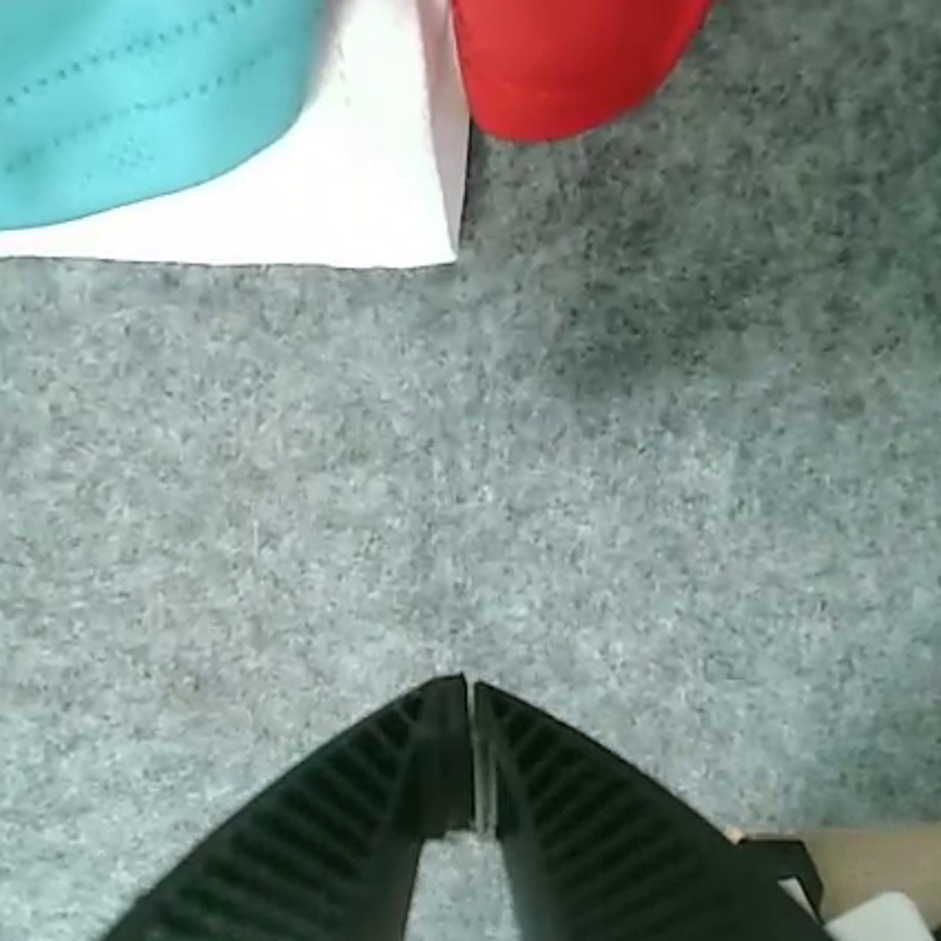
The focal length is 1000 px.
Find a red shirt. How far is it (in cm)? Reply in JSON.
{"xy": [565, 56], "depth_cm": 13.7}
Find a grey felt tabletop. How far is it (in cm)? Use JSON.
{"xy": [820, 441], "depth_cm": 17.4}
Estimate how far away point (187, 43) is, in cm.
11.7
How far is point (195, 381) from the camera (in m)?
0.171
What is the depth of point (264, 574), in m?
0.184
